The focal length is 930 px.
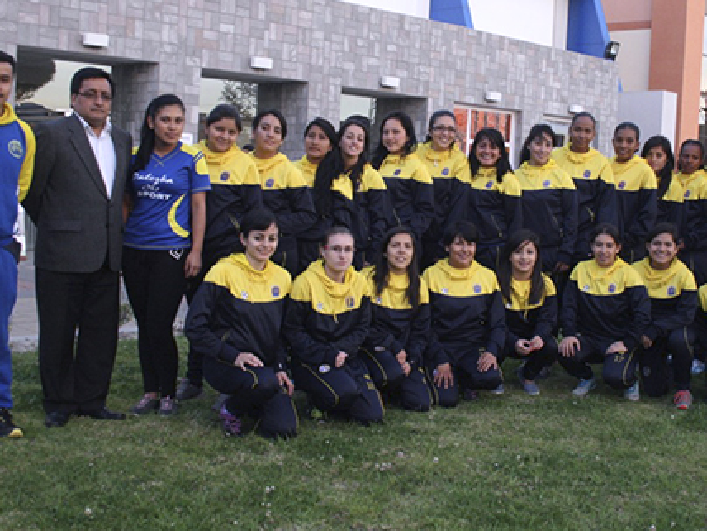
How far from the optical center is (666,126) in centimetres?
2425

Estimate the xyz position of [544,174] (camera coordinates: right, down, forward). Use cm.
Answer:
(136, -65, 658)

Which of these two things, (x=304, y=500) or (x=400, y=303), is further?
(x=400, y=303)

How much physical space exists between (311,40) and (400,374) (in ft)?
34.1

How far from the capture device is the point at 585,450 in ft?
16.2

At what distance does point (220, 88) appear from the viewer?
576 inches

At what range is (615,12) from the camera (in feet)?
95.1

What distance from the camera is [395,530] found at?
382cm

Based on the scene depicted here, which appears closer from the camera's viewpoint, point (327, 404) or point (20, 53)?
point (327, 404)

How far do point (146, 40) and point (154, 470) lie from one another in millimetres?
9756

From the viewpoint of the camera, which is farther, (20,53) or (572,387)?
(20,53)

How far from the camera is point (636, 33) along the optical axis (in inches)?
1116

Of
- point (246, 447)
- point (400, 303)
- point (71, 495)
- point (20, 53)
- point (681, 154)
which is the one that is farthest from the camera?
point (20, 53)

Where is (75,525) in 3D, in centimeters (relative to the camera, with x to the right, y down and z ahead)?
(-109, 102, 377)

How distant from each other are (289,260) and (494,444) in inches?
66.0

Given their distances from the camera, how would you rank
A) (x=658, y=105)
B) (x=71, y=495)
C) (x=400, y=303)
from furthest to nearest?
(x=658, y=105) > (x=400, y=303) > (x=71, y=495)

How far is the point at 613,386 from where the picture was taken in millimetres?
6176

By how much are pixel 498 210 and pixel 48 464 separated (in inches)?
136

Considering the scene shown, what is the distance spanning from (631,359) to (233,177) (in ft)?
9.45

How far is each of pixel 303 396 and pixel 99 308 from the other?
149 cm

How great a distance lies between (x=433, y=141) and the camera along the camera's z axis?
668 centimetres

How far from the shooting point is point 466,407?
230 inches

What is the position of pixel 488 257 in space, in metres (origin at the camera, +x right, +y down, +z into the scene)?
(0.96, -0.06, 6.60)
